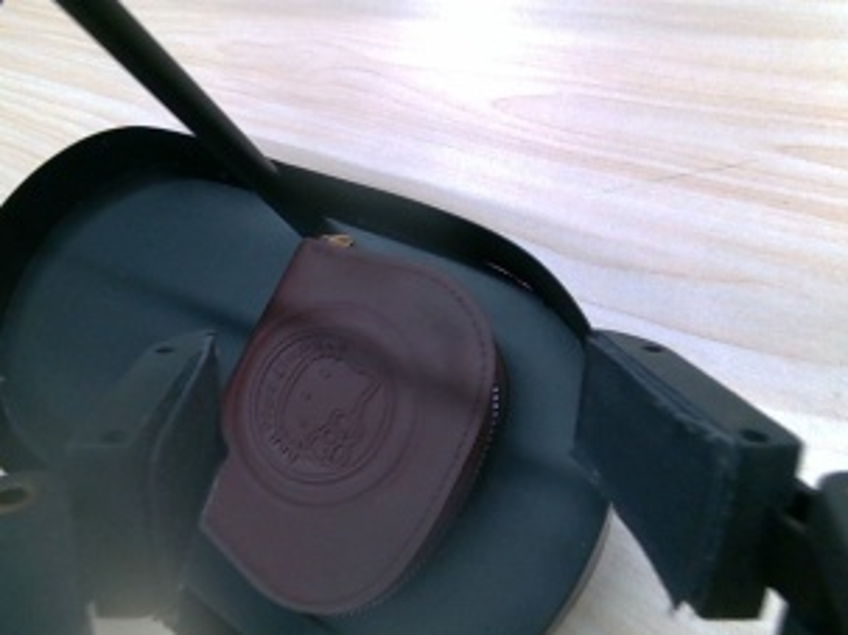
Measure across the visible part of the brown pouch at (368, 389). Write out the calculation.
Real span: about 10.5 cm
Edge pixels: (277, 603), (422, 266)
Apparent span = sqrt((422 - 277)^2 + (603 - 266)^2) = 367 px
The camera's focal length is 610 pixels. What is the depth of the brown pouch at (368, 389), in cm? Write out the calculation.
Depth = focal length * real span / apparent span = 610 * 10.5 / 367 = 17.5 cm
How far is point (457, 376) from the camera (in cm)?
16.8
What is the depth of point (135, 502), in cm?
7.0
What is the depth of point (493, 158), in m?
0.232
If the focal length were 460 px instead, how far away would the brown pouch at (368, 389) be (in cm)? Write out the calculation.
Depth = focal length * real span / apparent span = 460 * 10.5 / 367 = 13.2 cm
